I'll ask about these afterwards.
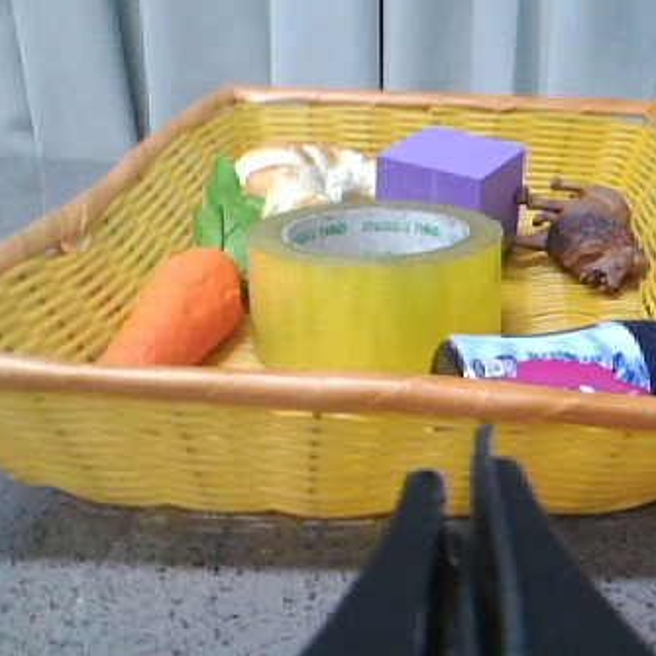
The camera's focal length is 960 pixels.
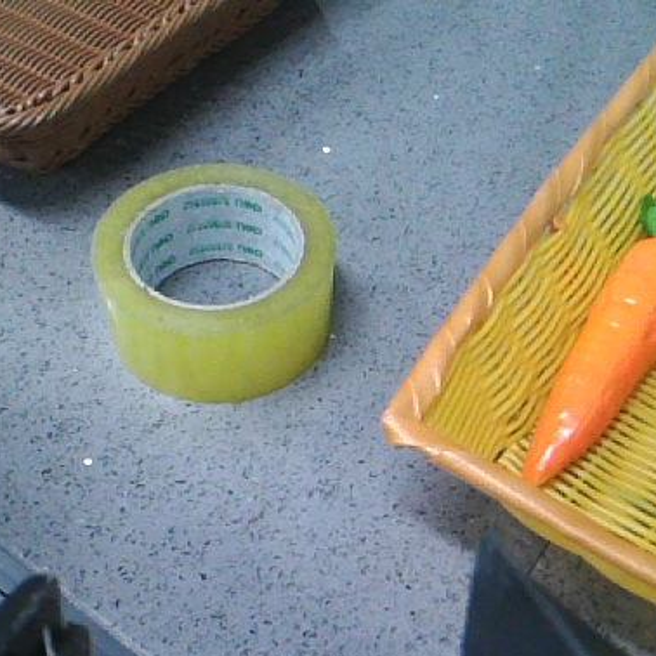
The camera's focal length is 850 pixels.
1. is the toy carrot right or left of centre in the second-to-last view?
Left
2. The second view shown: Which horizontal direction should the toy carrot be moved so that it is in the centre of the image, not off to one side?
Left
